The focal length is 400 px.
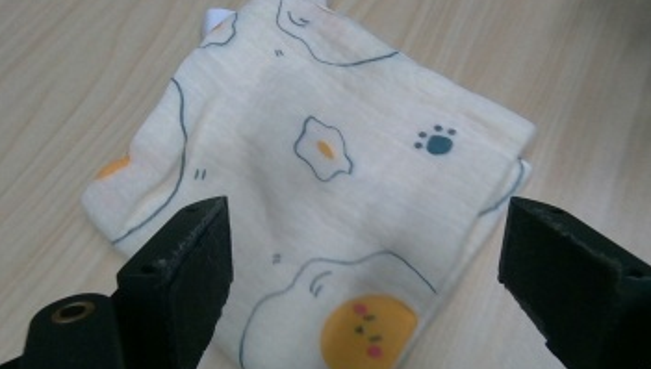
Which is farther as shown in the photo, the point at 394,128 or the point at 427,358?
the point at 394,128

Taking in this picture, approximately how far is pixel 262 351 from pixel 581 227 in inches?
4.72

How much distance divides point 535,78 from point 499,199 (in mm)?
72

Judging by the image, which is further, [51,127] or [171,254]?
[51,127]

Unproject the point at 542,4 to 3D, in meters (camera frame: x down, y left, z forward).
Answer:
(-0.098, -0.118, 0.219)

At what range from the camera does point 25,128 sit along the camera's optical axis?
201 mm

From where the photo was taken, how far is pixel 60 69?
0.707 ft

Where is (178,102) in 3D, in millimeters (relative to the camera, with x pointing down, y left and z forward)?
(-38, 68, 189)

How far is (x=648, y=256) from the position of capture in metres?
0.16

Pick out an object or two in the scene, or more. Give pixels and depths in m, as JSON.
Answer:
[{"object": "cloth", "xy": [329, 188], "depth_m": 0.175}]

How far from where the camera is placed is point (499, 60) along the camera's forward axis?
20.6 cm

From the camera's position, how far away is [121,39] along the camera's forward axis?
22.2 centimetres

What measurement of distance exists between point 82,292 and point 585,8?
0.28 meters

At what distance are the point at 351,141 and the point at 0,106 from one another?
0.18 metres

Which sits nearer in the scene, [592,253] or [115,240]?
[592,253]

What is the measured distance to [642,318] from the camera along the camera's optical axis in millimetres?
66

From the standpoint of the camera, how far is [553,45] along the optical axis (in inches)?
8.18

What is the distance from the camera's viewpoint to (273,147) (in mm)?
182
